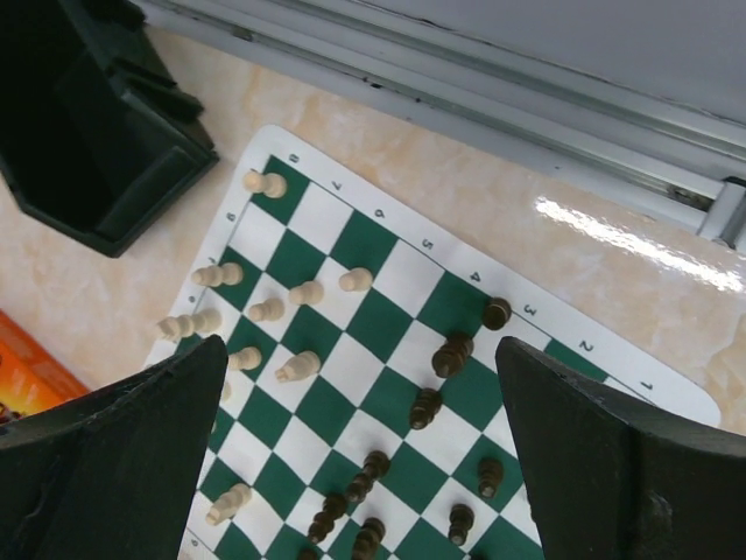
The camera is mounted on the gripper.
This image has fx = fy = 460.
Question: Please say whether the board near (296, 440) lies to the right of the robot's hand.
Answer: No.

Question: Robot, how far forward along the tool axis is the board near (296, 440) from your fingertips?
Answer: 45 mm.

